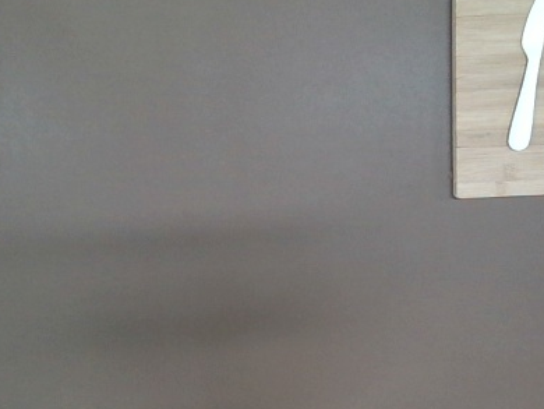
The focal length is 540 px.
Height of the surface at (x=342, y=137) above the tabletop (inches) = 0.0
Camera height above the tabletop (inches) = 23.9
